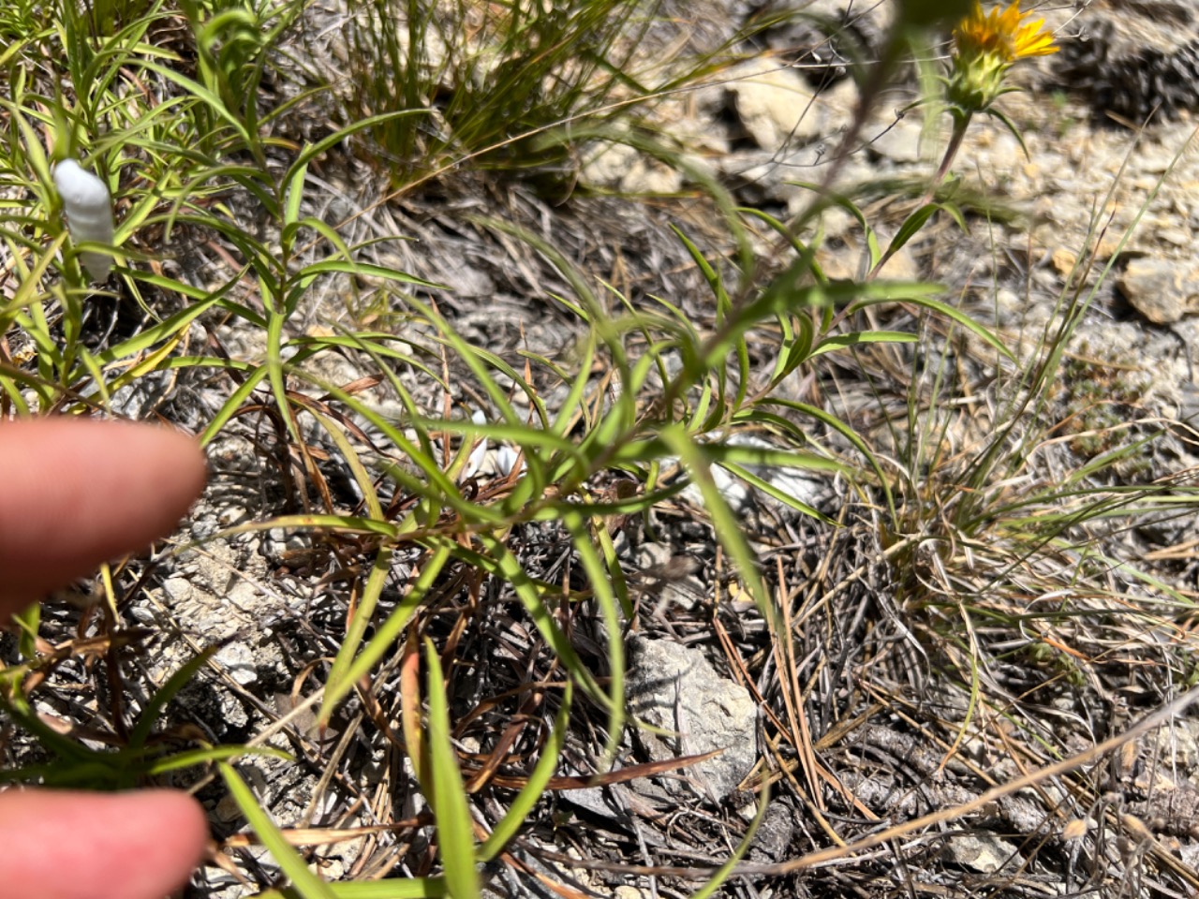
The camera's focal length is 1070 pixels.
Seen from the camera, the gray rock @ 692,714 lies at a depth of 0.285 m.
